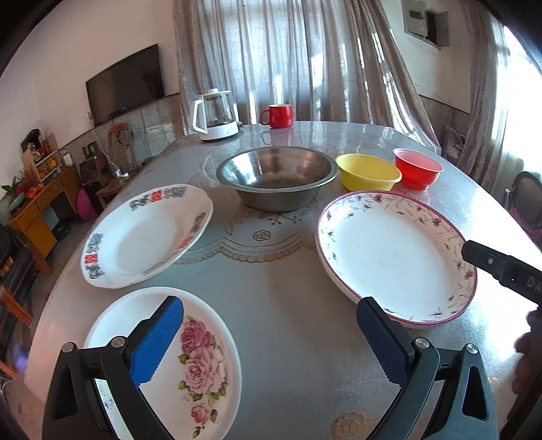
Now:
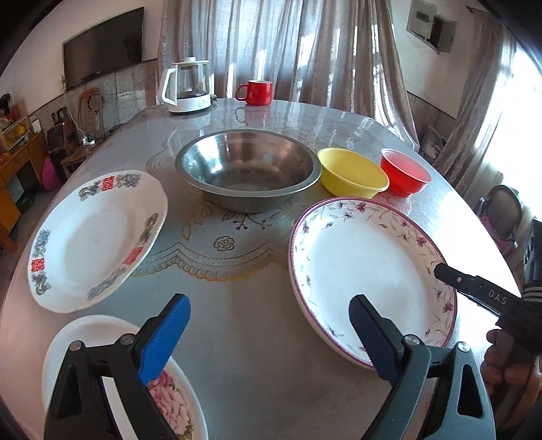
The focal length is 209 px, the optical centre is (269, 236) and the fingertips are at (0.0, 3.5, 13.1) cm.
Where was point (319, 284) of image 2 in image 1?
[344, 259]
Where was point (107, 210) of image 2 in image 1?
[157, 217]
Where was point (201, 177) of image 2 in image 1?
[239, 184]
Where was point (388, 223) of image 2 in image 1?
[404, 210]
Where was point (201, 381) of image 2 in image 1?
[241, 338]
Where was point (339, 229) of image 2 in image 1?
[360, 218]
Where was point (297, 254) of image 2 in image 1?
[323, 236]
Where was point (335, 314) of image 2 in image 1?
[360, 282]
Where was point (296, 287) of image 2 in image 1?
[325, 260]
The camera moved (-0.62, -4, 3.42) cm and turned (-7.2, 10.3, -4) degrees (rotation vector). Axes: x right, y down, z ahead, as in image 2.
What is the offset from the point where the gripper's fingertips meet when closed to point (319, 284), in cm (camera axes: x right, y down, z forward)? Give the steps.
Match in image 1: (344, 259)
Lens distortion: small
Corrected for the turn = (344, 259) rotated by (7.2, -10.3, 4) degrees = (303, 236)
Shift in y = 236 - 284 = -48 px
Pixels from centre = 236 - 236 = 0 px
Depth = (focal length * move down - pixels from centre * move ahead) / shift = (209 * (-4) - 0 * 3.42) / (-48) = (-836 - 0) / (-48) = -836 / (-48) = 17.4 cm
Right of the camera ≈ 4.3 cm
Down from the camera ≈ 4.2 cm
From the fingertips = (right, down, depth) - fingertips = (4.3, 4.2, 17.4) - (0.0, 3.5, 13.1) = (4.3, 0.7, 4.3) cm
Between the fingers? no
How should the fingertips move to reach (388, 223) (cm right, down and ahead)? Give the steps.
Match in image 1: (404, 210)
Lens distortion: large, but it mostly cancels out here
Corrected for the turn = (404, 210) rotated by (7.2, -10.3, 4) degrees = (360, 194)
Shift in y = 194 - 223 = -29 px
Pixels from centre = 194 - 236 = -42 px
Depth = (focal length * move down - pixels from centre * move ahead) / shift = (209 * (-4) - (-42) * 3.42) / (-29) = (-836 - (-143.64)) / (-29) = -692.36 / (-29) = 23.9 cm
Right of the camera ≈ 15.4 cm
Down from the camera ≈ -1.7 cm
From the fingertips = (right, down, depth) - fingertips = (15.4, -1.7, 23.9) - (0.0, 3.5, 13.1) = (15.4, -5.2, 10.8) cm
Between the fingers? no
